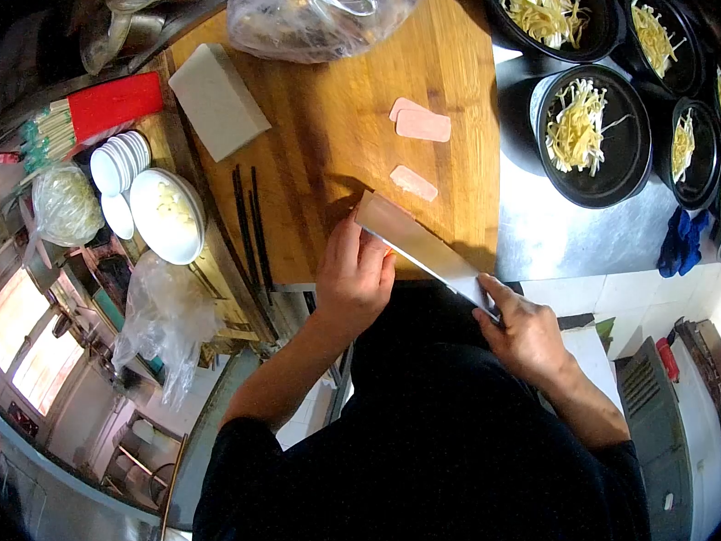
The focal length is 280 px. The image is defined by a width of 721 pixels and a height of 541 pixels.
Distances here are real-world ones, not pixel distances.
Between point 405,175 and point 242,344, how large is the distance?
57.7cm

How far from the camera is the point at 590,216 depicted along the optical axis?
329 mm

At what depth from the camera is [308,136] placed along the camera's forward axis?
0.339m

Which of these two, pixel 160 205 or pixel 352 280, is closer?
pixel 352 280

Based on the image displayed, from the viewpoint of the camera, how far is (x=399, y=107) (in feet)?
0.941

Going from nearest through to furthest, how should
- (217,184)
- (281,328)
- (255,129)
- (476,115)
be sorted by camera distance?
1. (476,115)
2. (255,129)
3. (217,184)
4. (281,328)

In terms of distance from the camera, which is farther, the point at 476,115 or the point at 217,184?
the point at 217,184

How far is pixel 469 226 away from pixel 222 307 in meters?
0.520

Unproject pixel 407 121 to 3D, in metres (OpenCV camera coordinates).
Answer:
(0.054, -0.176, 0.296)

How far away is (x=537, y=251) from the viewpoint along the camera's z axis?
391 mm

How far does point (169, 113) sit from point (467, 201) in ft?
1.582

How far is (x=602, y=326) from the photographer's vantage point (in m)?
1.292

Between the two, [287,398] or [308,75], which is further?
[287,398]

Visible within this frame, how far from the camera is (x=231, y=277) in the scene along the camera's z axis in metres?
0.506

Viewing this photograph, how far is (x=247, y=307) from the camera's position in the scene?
0.554m

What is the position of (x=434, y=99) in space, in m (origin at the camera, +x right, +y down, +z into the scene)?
(0.084, -0.199, 0.276)

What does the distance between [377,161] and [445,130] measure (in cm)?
9.5

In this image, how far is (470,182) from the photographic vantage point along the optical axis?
1.078 ft

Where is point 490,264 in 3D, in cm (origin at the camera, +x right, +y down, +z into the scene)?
(19.3, -0.9, 39.0)

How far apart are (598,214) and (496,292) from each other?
0.251 m

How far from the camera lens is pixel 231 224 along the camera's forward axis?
0.442m

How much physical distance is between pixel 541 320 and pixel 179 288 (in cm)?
60.3

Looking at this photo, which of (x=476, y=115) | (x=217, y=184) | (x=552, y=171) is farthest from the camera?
(x=217, y=184)
